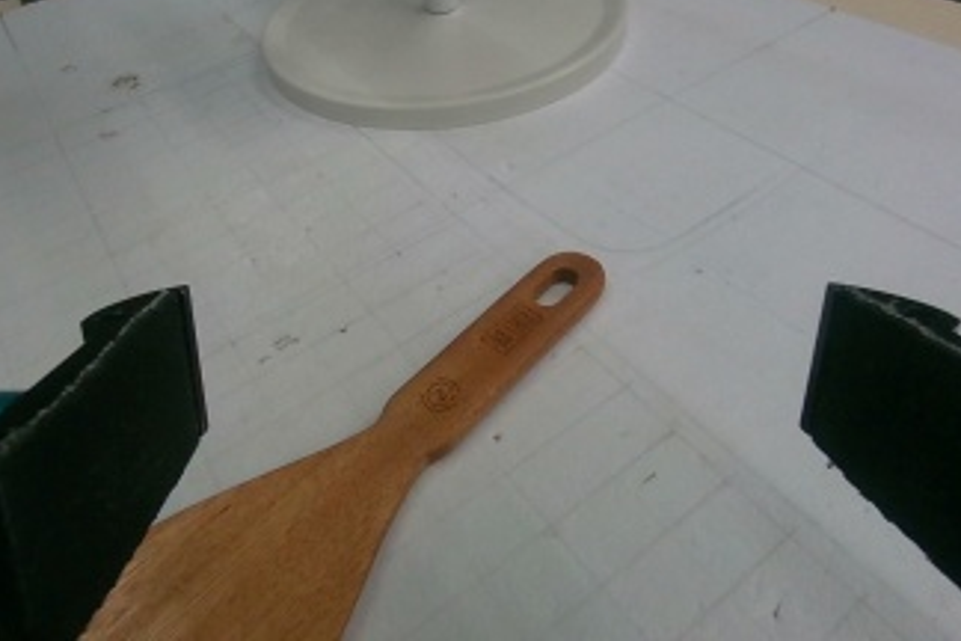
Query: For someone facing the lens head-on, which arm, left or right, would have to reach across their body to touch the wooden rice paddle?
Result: left
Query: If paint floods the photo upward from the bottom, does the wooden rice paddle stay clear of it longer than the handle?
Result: no
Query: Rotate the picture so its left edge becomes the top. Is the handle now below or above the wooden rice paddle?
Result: below
